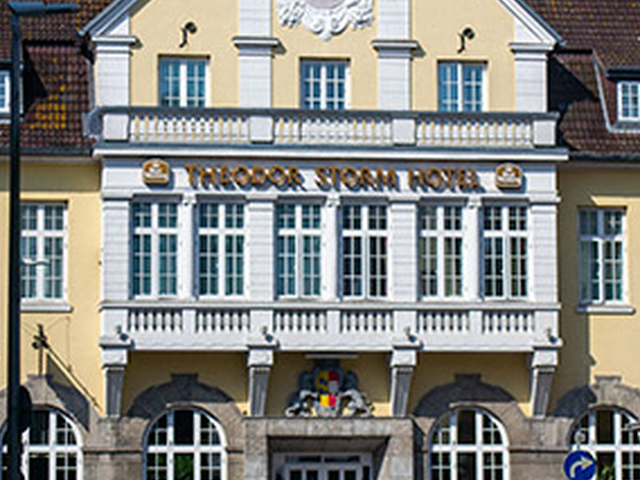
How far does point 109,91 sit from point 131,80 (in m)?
0.55

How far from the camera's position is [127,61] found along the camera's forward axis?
143 ft

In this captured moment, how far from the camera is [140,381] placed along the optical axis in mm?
43307

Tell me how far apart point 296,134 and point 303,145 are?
1.00ft

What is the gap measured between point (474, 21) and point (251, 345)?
862 cm

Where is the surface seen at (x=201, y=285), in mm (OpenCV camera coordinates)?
(-2465, 938, 43096)

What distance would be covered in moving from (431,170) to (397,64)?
8.17 feet

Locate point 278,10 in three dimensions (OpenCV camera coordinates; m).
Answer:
(-0.89, -4.92, 44.23)

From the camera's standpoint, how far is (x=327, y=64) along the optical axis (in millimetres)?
44446

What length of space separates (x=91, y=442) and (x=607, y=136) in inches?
520

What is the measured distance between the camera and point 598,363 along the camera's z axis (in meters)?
45.4

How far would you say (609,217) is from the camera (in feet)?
151

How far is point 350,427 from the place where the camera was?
4380 cm

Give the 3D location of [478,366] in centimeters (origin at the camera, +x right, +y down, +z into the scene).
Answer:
(341, 271, 4452)

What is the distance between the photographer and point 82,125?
1735 inches

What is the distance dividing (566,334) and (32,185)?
12015mm

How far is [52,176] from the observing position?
4397cm

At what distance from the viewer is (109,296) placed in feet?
140
